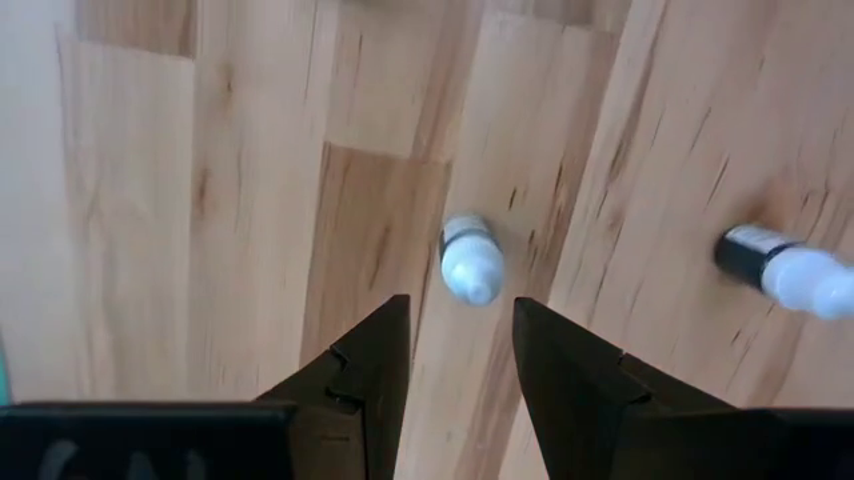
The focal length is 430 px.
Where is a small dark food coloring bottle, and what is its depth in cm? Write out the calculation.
Position in the image: (790, 271)
Endpoints: (776, 299), (799, 242)
Size in the image = √((799 − 776)² + (299 − 242)²) = 61 px
Real size ≈ 1.9 cm
Distance = focal length × real size / size in the image = 430 × 1.9 / 61 = 13.4 cm
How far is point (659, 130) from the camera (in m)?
0.141
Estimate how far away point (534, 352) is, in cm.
8.9
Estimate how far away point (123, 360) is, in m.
0.169
